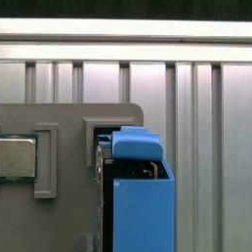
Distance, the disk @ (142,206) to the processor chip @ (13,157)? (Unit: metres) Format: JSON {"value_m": 0.198}
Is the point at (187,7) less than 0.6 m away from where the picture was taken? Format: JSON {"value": false}
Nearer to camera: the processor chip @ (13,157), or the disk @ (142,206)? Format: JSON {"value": "disk"}
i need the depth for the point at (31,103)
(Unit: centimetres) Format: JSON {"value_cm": 31.2}
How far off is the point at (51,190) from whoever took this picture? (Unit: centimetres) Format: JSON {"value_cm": 30.6}
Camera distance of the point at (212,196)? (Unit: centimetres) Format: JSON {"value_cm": 33.6}
